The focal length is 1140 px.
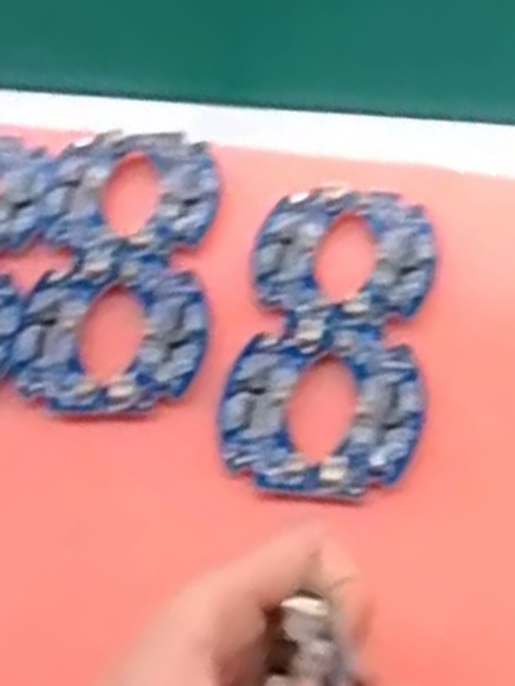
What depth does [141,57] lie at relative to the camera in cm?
115.1

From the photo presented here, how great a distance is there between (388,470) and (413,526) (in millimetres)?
19

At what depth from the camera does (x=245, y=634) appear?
282 millimetres

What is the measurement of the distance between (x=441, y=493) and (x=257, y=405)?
0.219 ft

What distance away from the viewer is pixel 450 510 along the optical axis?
1.182ft

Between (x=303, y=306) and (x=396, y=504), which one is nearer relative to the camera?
(x=396, y=504)

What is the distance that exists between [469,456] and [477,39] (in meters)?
0.812

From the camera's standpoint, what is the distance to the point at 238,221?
426mm

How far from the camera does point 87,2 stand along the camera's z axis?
1.102 meters

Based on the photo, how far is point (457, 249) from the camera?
412 mm

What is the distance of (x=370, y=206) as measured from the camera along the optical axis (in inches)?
16.66

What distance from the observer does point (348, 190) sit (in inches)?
16.81

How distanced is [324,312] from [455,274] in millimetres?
51

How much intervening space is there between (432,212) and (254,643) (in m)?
0.193

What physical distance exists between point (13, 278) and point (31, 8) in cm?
74.3

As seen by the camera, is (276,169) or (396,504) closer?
(396,504)

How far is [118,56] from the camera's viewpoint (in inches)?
44.86

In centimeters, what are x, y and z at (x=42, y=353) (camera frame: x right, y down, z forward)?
(-7.3, 0.3, 39.7)

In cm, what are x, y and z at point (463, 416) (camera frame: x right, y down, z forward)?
(6.8, 2.4, 37.4)

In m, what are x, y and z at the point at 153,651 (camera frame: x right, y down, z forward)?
(-0.024, 0.071, 0.271)
